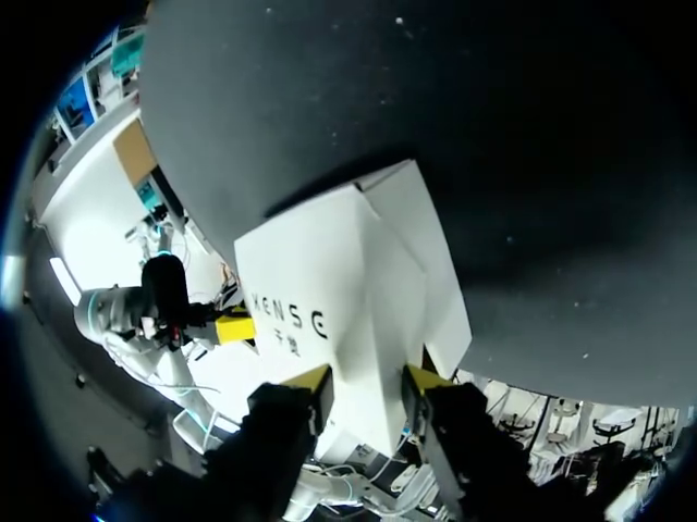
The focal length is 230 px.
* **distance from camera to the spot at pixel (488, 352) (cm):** 16.8
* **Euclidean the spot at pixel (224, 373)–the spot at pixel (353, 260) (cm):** 357.7
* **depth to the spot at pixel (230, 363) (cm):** 275.4
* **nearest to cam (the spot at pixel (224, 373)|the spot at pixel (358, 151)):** spot at pixel (358, 151)
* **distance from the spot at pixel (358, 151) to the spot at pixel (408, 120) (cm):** 3.5
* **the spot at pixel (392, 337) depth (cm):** 9.3
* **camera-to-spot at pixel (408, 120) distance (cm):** 7.7
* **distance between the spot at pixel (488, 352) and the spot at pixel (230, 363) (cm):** 351.1
